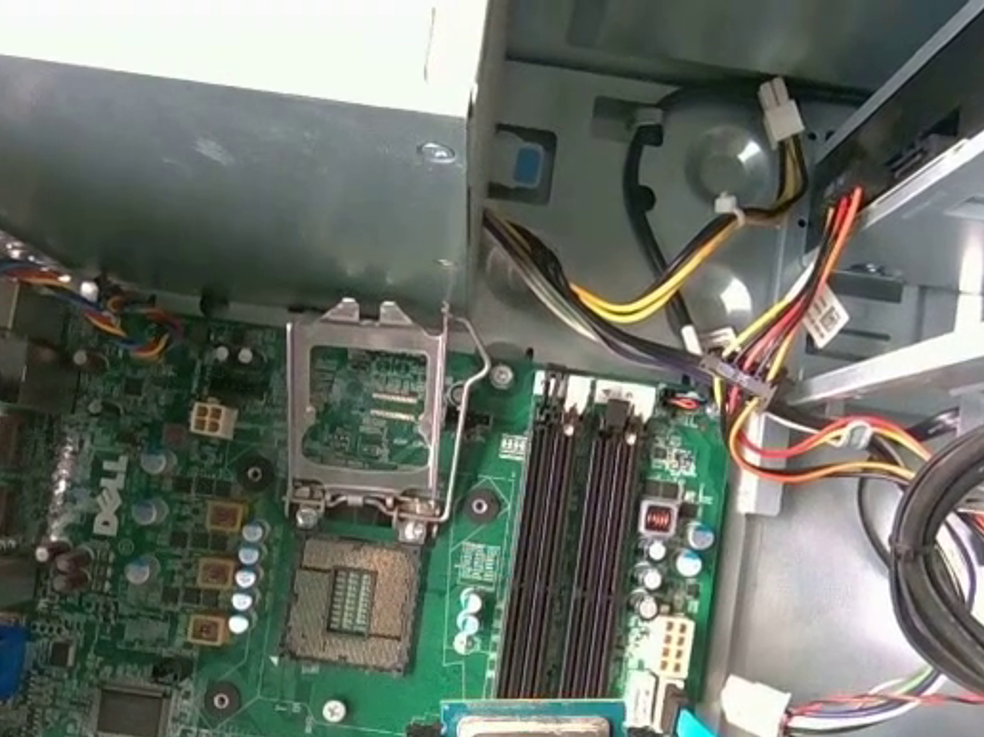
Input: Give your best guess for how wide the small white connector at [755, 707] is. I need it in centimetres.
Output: Close to 2.1 centimetres.
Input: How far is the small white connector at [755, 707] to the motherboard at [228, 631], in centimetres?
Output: About 17.3 centimetres, straight-line.
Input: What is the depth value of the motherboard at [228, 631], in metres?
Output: Looks like 0.244 metres.
